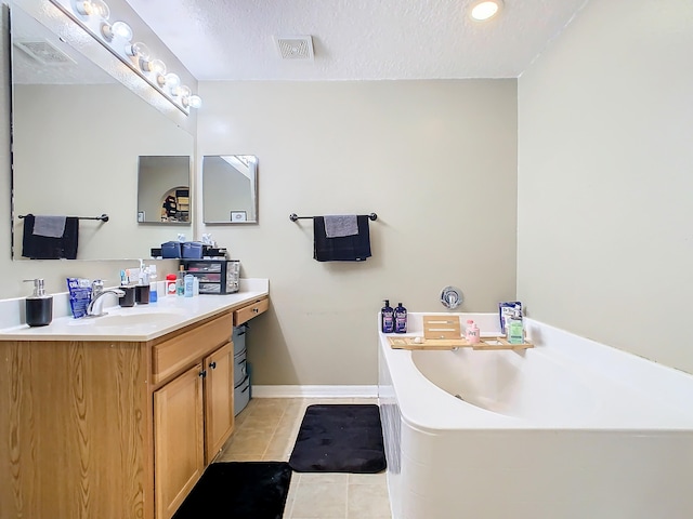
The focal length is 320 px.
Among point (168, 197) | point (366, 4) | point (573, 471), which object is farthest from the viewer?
point (168, 197)

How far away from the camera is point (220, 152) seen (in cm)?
240

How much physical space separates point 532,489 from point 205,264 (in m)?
2.08

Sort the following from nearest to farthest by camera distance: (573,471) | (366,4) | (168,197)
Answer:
(573,471) < (366,4) < (168,197)

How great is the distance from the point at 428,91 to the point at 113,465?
2690 millimetres

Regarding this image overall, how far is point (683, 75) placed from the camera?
3.59 feet

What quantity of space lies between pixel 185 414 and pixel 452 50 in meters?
2.47

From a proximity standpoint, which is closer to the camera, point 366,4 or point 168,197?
point 366,4

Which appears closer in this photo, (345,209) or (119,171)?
(119,171)

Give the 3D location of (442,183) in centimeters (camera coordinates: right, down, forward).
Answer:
(71, -56, 235)

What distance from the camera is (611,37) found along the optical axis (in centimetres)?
140

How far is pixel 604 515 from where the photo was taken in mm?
924

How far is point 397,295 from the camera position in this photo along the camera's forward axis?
2.37 m

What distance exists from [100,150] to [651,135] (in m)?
2.39

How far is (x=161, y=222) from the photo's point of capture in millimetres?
2035

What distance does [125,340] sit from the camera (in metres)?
1.05

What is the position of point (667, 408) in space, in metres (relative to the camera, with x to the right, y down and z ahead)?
(1.12, 0.52, 1.11)

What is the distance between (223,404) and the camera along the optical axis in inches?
66.0

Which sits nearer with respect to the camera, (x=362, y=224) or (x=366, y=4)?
(x=366, y=4)

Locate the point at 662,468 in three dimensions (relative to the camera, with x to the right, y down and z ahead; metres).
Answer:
(0.93, 0.61, 0.94)

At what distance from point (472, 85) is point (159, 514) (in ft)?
9.64

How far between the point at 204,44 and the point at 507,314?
2.58m

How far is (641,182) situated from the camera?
4.11ft
